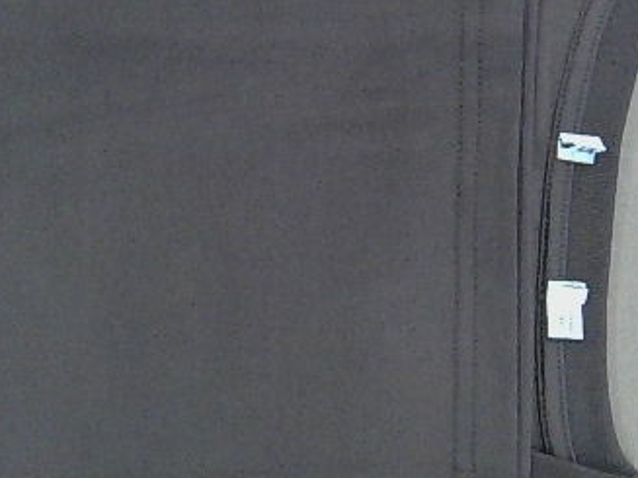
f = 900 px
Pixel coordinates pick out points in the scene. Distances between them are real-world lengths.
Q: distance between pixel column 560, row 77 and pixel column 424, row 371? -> 10.8 centimetres
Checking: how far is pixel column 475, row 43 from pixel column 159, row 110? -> 11.1 centimetres
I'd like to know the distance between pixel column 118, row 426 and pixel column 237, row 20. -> 14.8 centimetres
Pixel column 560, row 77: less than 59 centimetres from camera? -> yes
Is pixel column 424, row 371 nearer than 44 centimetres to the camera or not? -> yes
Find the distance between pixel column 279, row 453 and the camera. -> 31.0 centimetres
